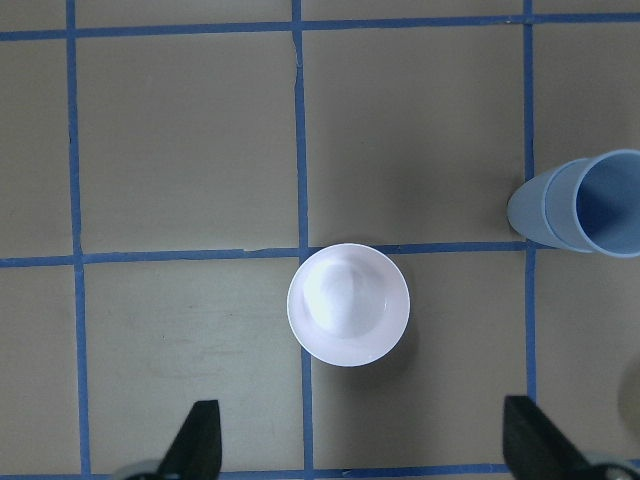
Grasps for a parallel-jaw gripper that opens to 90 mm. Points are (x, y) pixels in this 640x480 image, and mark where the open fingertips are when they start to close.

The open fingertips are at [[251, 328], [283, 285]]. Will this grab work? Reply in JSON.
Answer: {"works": false, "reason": "finger_hits_object"}

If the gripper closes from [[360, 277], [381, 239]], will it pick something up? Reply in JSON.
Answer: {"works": true}

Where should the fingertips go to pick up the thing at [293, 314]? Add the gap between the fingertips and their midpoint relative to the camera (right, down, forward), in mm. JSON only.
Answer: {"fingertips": [[362, 369], [367, 324]], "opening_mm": 47, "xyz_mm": [41, 110, 474]}

